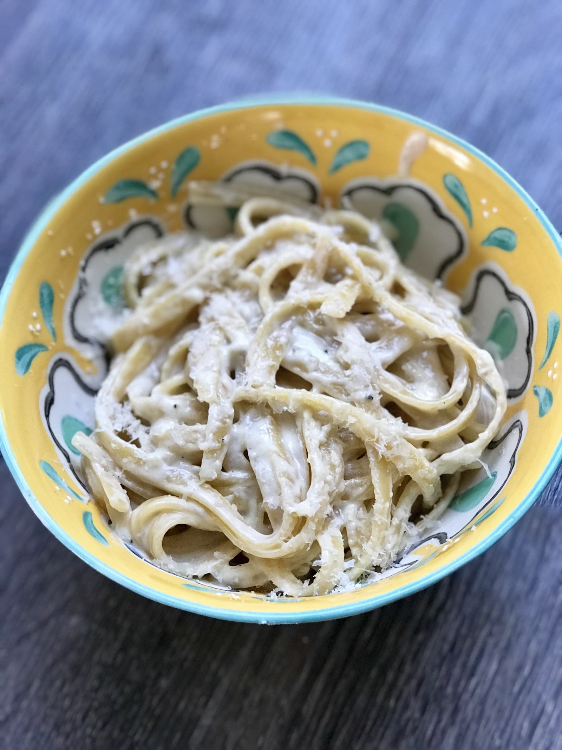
- depth from camera for the pasta
(in centimetres) Tell me briefly.
- The pasta sits 26.2 cm from the camera.
- Please work out how wide the pasta is. (in centimetres) Tell me briefly.
- The pasta is roughly 11.4 cm across.
